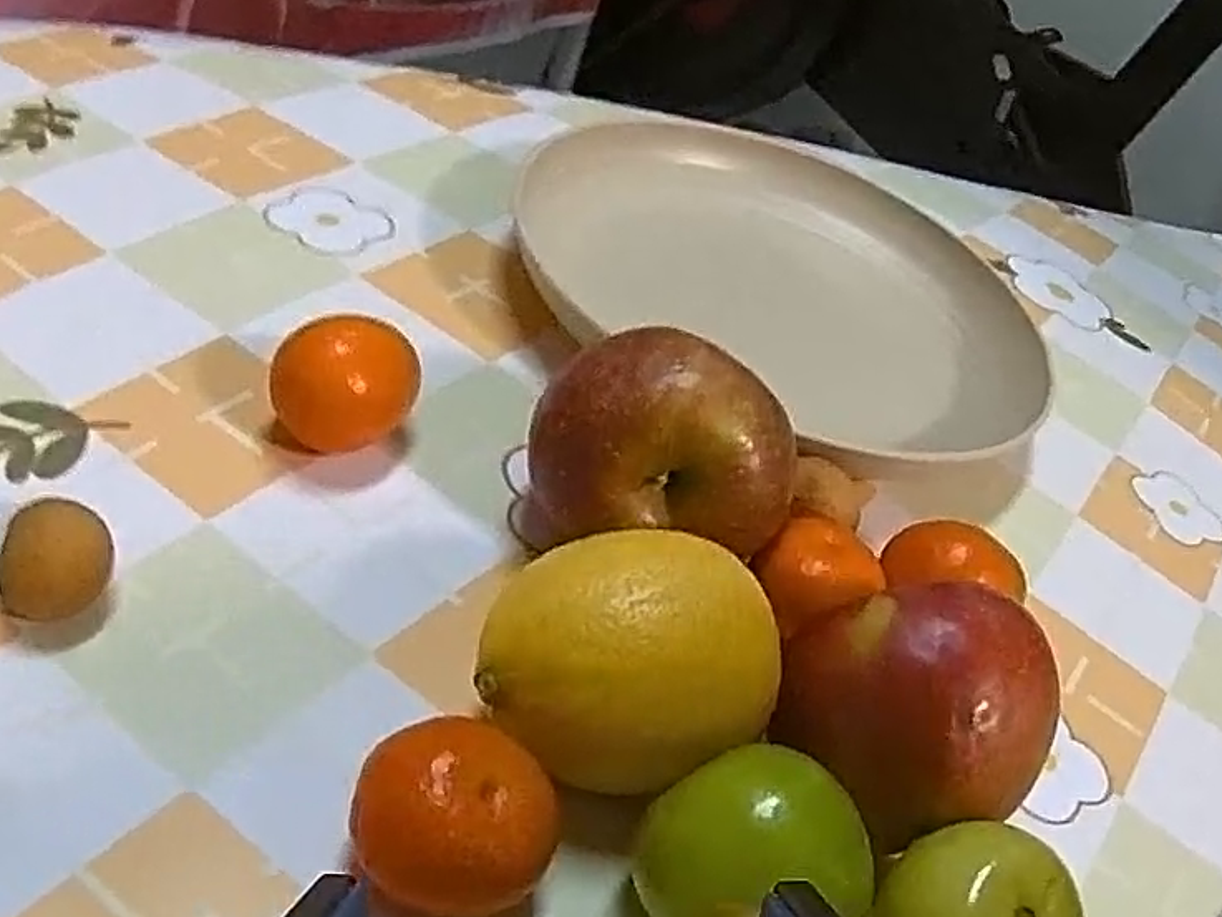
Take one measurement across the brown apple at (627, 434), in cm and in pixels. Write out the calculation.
Physical span ~ 6.5 cm
Edge pixels: (531, 425), (795, 451)
Apparent span = sqrt((795 - 531)**2 + (451 - 425)**2) = 265 px
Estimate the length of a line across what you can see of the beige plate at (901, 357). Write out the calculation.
Physical span ~ 19.8 cm
Edge pixels: (526, 164), (1044, 411)
Apparent span = sqrt((1044 - 526)**2 + (411 - 164)**2) = 574 px
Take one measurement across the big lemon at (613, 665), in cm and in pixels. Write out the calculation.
Physical span ~ 6.1 cm
Edge pixels: (505, 725), (758, 587)
Apparent span = sqrt((758 - 505)**2 + (725 - 587)**2) = 288 px
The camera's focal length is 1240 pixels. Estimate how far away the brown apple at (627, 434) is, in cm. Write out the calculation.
Depth = focal length * physical span / apparent span = 1240 * 6.5 / 265 = 30.4 cm
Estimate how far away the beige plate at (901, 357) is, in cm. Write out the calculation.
Depth = focal length * physical span / apparent span = 1240 * 19.8 / 574 = 42.8 cm
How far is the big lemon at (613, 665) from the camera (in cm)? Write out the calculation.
Depth = focal length * physical span / apparent span = 1240 * 6.1 / 288 = 26.3 cm
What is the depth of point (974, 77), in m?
1.186
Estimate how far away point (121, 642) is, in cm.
26.9
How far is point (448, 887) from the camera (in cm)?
22.5
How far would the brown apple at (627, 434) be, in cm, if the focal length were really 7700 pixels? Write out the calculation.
Depth = focal length * physical span / apparent span = 7700 * 6.5 / 265 = 188.9 cm
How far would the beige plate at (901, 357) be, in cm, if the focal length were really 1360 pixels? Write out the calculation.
Depth = focal length * physical span / apparent span = 1360 * 19.8 / 574 = 46.9 cm
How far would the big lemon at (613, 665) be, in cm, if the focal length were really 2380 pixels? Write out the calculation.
Depth = focal length * physical span / apparent span = 2380 * 6.1 / 288 = 50.4 cm
